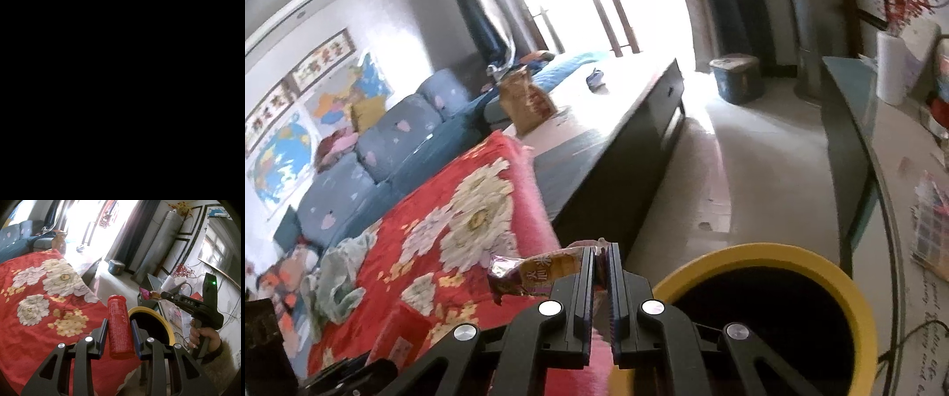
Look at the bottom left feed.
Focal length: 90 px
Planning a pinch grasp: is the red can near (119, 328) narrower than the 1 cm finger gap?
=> No.
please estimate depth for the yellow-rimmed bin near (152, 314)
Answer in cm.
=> 45.6 cm.
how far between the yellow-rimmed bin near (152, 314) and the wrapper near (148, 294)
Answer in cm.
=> 28.4 cm.
